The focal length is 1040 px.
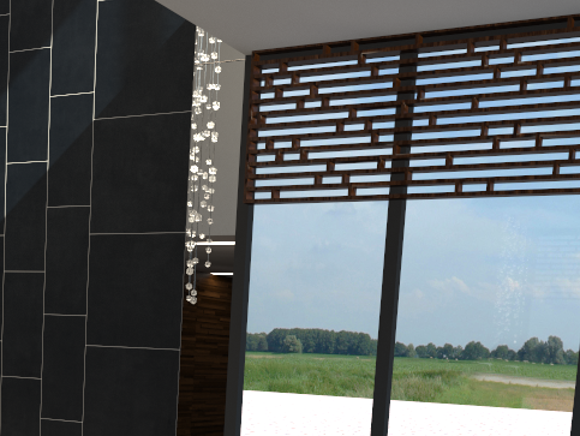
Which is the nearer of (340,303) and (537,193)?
(537,193)

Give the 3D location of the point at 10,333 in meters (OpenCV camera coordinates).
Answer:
(-1.49, 0.58, 5.51)

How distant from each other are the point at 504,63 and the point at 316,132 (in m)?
0.83

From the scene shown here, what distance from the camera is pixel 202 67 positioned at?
17.1 feet

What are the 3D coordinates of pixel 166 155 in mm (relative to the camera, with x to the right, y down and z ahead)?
(-599, -293, 5239)

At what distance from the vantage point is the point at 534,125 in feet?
14.7

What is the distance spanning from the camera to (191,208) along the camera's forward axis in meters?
5.14

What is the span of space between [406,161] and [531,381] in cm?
107

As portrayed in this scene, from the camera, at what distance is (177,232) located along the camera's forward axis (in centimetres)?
516

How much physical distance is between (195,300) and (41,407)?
1.07 m

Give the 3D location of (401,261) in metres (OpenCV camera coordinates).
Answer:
(0.48, 0.19, 4.67)

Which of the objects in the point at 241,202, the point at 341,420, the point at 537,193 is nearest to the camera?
the point at 537,193

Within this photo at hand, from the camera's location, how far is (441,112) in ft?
15.0

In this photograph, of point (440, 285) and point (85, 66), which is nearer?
point (440, 285)

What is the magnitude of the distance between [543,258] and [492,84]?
0.72 metres

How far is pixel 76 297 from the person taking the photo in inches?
211

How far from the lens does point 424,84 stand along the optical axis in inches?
182

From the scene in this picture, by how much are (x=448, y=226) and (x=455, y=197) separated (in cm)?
13

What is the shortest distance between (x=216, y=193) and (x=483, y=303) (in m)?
1.38

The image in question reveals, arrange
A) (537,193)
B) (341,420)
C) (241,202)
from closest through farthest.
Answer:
(537,193) → (341,420) → (241,202)

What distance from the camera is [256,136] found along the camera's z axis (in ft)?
16.5

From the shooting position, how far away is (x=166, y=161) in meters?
5.24
